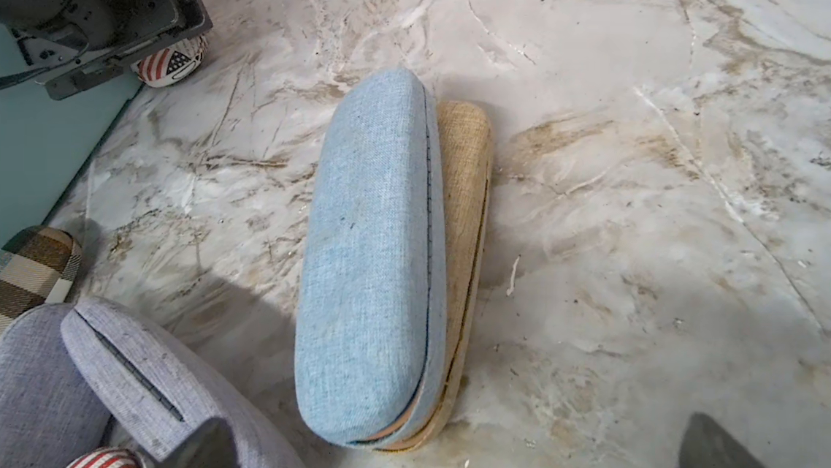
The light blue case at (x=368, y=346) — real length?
15.4 cm.
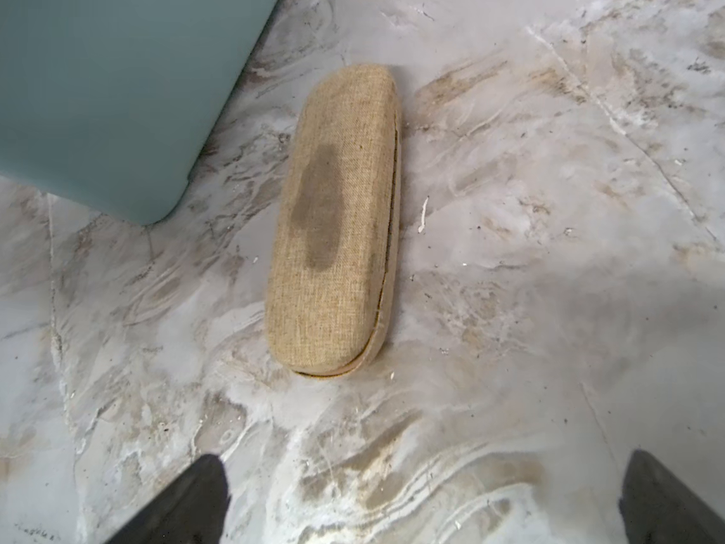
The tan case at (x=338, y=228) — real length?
15.4 cm.
